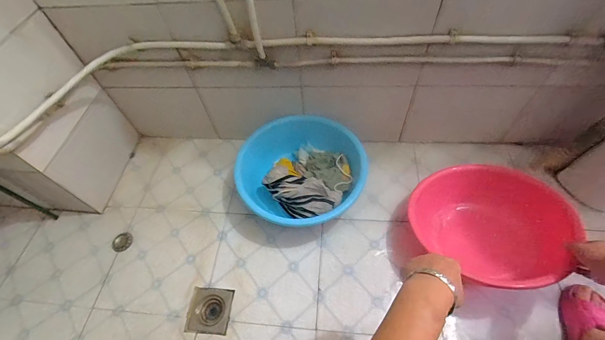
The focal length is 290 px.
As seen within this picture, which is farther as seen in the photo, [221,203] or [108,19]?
[221,203]

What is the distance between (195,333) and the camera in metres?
0.72

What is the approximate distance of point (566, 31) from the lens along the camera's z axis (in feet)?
2.13

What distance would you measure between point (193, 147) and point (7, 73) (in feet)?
1.63

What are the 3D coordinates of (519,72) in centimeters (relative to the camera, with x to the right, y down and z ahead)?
(56.1, -25.3, 74.6)

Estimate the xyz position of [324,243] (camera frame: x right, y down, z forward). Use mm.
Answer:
(62, 212, 828)

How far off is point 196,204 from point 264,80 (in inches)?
17.37

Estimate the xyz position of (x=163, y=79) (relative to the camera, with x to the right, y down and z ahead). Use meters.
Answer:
(-0.417, -0.273, 0.868)

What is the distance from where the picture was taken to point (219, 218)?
889mm

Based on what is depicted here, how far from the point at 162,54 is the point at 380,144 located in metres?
0.72

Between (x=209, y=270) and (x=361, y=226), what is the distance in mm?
450

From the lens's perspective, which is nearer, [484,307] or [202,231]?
[484,307]

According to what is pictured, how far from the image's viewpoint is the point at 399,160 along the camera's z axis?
96.2 cm

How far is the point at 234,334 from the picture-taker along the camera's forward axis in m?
0.71

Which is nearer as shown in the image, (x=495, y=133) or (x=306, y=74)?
(x=306, y=74)

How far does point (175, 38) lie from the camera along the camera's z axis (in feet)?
2.44

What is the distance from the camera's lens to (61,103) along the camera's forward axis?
0.76 metres

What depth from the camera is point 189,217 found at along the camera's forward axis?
901 mm

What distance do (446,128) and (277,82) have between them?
563 millimetres

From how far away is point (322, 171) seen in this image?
882 millimetres

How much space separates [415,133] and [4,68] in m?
1.14
